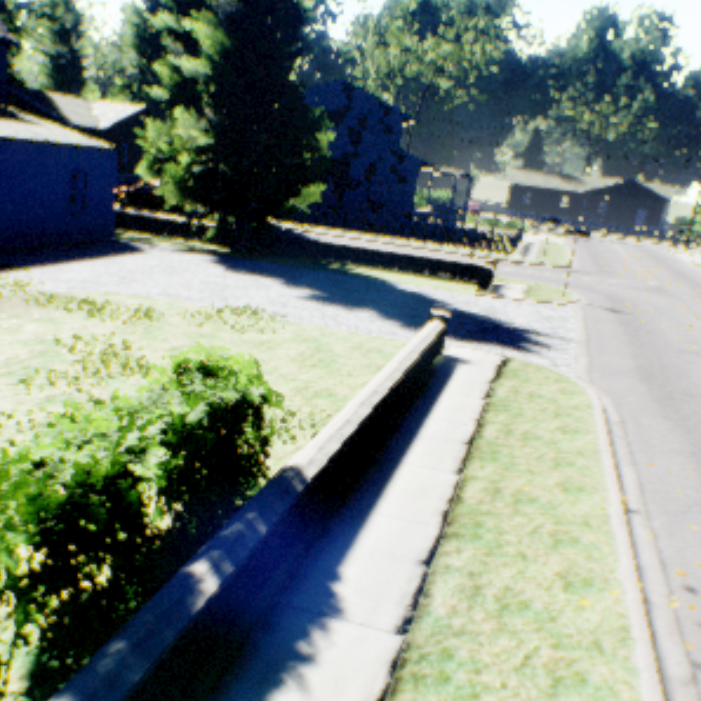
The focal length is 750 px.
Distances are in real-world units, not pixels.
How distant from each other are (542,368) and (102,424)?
42.1 ft

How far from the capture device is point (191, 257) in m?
28.4

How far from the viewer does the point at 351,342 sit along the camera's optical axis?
17.7 metres

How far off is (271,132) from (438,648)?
91.6 ft

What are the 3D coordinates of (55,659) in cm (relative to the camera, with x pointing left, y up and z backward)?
(203, -213, -494)

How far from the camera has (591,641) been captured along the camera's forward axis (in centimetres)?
650

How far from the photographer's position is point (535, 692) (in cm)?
569

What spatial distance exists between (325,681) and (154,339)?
36.5 ft

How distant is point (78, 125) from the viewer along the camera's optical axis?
190 ft

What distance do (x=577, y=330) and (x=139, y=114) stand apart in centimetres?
5434

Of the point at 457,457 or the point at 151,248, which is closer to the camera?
the point at 457,457

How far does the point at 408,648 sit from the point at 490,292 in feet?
76.2

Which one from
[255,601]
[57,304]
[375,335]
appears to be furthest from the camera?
[375,335]

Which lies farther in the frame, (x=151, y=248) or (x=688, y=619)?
(x=151, y=248)

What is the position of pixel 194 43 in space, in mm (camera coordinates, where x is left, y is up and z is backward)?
(9514, 18279, -47432)

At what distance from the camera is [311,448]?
824 cm

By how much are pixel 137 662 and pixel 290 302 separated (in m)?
17.7

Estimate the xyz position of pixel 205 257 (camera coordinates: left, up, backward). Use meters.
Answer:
(5.50, 3.39, -28.84)

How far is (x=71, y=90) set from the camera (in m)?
76.4

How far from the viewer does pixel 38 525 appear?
425 cm

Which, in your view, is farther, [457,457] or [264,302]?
[264,302]

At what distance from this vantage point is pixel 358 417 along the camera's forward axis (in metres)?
9.66

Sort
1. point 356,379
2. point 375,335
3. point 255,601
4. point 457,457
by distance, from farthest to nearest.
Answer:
point 375,335 > point 356,379 > point 457,457 > point 255,601
